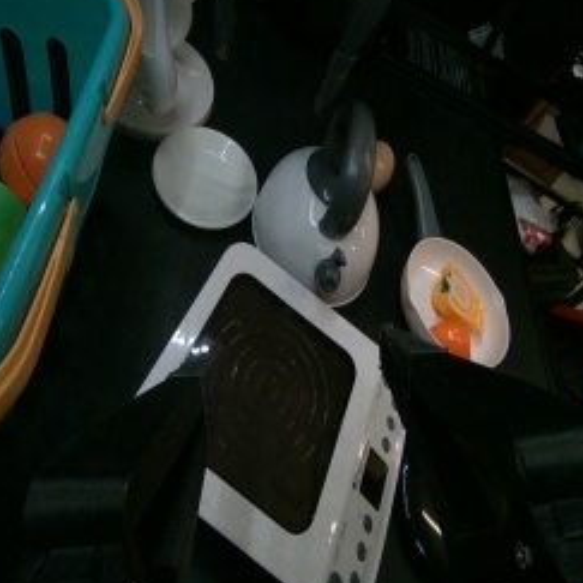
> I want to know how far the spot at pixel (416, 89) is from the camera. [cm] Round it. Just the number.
51
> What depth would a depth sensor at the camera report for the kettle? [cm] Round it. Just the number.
28
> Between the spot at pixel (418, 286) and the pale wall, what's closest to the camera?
Not in the image.
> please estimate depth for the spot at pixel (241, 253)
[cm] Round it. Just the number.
27
